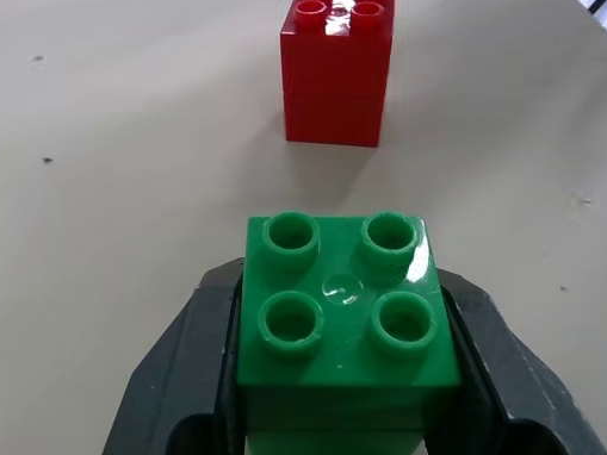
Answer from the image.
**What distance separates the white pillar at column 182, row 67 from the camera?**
The camera can't see the white pillar from here.

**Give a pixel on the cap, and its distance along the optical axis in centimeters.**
I can't see the cap here.

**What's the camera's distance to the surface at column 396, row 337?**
About 7.2 centimeters

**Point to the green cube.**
column 344, row 329

